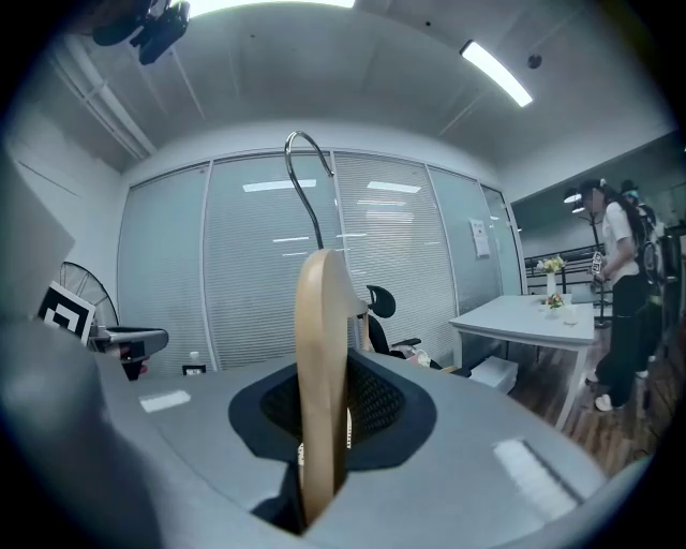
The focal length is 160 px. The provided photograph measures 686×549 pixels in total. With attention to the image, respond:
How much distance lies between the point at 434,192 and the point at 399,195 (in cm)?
46.6

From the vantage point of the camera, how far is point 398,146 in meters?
1.440

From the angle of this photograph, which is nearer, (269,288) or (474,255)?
(269,288)

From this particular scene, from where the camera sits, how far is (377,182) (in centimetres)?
131.5

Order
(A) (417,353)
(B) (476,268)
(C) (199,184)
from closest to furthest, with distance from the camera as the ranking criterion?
(A) (417,353)
(C) (199,184)
(B) (476,268)

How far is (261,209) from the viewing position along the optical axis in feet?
3.589

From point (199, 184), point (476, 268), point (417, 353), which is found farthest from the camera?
point (476, 268)

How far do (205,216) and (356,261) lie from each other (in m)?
1.221

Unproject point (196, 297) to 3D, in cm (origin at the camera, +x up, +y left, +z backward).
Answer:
(-18.0, 103.1, -92.5)

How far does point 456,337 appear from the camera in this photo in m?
1.030

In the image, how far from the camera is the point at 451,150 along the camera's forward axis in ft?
5.425

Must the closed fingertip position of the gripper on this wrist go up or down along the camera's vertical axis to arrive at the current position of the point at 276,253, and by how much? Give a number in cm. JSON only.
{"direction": "up", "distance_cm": 18.5}

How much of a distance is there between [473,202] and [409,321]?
5.630ft

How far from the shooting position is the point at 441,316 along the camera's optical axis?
4.279 feet

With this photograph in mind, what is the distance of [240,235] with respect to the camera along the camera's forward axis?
3.436 feet

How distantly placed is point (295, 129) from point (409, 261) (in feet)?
5.325

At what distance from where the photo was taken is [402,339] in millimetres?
1204

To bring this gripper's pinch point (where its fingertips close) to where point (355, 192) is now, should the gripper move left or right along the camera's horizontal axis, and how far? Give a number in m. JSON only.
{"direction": "right", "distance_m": 0.123}

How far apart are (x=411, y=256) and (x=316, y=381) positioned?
1376mm

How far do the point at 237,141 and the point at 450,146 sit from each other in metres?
2.601

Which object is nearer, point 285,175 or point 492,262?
point 285,175

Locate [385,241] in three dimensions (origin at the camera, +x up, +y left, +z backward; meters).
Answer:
(0.245, -0.352, -1.260)

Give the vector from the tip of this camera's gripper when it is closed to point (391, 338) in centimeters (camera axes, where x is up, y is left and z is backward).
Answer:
(-46.3, -40.1, -108.1)

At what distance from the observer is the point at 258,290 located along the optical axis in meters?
1.041

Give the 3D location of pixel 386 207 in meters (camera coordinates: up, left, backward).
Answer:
(0.553, -0.384, -1.301)

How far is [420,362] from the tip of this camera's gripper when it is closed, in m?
1.019

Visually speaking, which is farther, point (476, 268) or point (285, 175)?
point (476, 268)
